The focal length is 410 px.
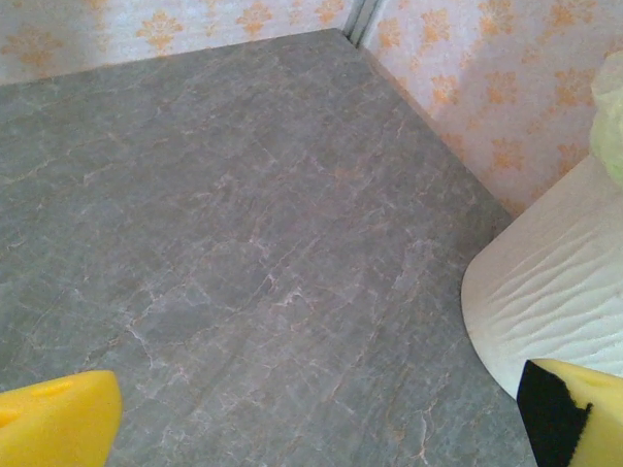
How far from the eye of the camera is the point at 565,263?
1.096 ft

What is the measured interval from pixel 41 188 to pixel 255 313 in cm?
24.5

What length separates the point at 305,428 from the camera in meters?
0.356

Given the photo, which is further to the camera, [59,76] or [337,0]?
[337,0]

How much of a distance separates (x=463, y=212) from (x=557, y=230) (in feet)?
0.677

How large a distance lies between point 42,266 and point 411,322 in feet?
1.196

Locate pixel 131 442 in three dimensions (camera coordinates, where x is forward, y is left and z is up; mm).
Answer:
(314, 140, -163)

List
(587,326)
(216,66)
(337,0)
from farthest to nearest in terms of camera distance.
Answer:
1. (337,0)
2. (216,66)
3. (587,326)

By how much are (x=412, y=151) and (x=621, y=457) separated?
0.557 m

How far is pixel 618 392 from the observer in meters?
0.071

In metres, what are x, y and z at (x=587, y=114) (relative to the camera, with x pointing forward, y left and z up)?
(0.495, -0.342, 0.147)

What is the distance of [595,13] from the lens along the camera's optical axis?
1.482ft

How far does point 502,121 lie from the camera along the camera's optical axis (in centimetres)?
58.2

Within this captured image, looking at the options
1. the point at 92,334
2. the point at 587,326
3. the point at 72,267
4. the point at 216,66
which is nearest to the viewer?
the point at 587,326

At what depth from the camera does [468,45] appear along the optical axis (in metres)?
0.579

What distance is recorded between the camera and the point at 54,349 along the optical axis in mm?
331

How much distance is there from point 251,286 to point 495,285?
25.1cm

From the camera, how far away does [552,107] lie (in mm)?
523

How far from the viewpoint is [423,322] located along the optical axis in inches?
17.55

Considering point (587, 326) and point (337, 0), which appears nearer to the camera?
point (587, 326)

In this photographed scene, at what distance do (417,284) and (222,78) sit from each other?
1.221 ft

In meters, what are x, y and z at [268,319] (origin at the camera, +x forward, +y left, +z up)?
(0.397, 0.042, -0.084)

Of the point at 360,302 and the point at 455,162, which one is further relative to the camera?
the point at 455,162
